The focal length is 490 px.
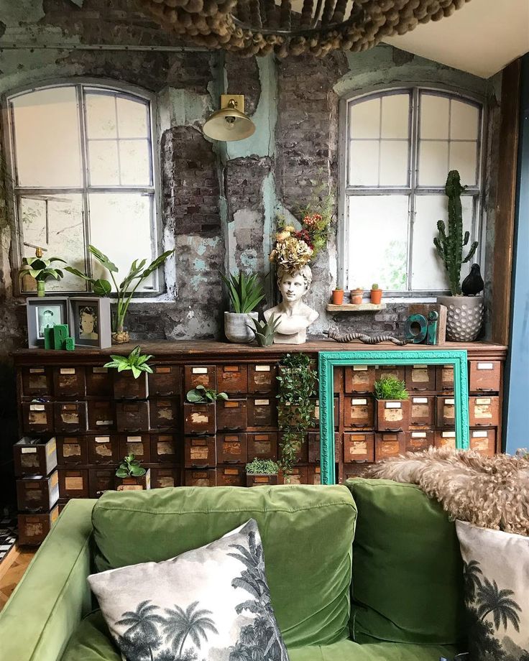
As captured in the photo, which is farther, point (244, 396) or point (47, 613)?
point (244, 396)

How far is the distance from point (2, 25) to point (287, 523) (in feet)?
12.0

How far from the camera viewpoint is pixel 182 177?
343 cm

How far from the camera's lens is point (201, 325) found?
354 centimetres

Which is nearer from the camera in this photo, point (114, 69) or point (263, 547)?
point (263, 547)

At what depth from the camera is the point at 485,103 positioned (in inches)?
138

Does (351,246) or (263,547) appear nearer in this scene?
(263,547)

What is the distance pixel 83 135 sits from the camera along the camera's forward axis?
136 inches

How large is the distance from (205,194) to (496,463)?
2.59 metres

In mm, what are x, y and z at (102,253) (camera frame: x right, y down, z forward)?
(-1172, -559, 3521)

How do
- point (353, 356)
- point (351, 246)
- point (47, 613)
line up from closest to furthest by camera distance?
point (47, 613) < point (353, 356) < point (351, 246)

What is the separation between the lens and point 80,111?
11.3ft

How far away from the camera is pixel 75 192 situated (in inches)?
137

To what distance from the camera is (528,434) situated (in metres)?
3.15

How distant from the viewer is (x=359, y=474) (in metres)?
3.13

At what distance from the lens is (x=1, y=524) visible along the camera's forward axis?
3.22 metres

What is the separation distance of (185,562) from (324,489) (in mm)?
524

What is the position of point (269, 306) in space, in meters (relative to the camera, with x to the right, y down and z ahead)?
(0.04, -0.17, 3.47)

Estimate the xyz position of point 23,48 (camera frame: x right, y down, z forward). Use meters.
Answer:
(-1.64, -1.92, 3.31)

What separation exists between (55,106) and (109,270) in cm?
122

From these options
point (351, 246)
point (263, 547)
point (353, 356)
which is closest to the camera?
point (263, 547)

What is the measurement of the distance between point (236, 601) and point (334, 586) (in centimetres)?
39

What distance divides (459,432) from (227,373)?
1.52 meters
